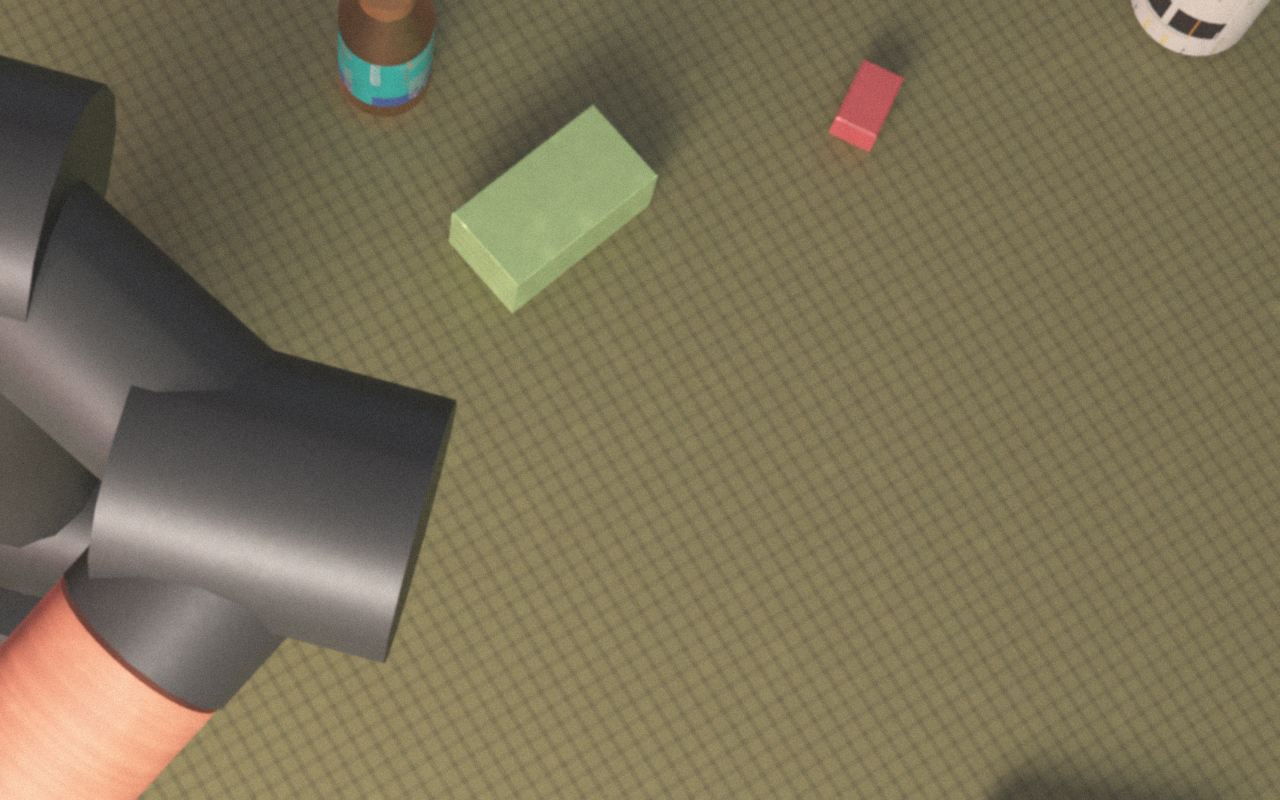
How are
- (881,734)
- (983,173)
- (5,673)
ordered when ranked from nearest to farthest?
(5,673) → (881,734) → (983,173)

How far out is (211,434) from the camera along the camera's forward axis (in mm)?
884

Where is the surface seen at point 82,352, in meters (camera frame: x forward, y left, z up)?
(0.884, 0.187, 0.016)

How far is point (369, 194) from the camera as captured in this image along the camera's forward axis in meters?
1.43

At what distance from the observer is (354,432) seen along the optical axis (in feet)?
2.93

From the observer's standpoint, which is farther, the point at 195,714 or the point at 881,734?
the point at 881,734

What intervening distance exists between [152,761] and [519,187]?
0.53 m

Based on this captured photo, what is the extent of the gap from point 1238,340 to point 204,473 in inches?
29.56

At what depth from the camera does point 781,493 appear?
1404mm

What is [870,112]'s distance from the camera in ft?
4.75

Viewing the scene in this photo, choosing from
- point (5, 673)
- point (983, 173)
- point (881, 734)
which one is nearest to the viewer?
point (5, 673)

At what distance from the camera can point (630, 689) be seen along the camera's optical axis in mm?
1366

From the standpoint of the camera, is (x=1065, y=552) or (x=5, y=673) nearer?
(x=5, y=673)

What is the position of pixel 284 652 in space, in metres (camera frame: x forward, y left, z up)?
(1.352, 0.183, -0.130)

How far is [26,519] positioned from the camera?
1177 mm

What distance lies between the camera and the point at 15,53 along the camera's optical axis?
1.43m

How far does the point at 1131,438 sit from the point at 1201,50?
0.23m

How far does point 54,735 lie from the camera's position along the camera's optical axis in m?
0.90

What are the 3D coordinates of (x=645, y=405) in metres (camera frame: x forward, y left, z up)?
(1.410, -0.003, -0.003)

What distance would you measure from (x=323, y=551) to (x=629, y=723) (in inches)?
19.74

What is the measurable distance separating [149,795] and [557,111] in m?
0.43

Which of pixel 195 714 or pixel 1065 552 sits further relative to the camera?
pixel 1065 552

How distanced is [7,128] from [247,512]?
15.0 cm
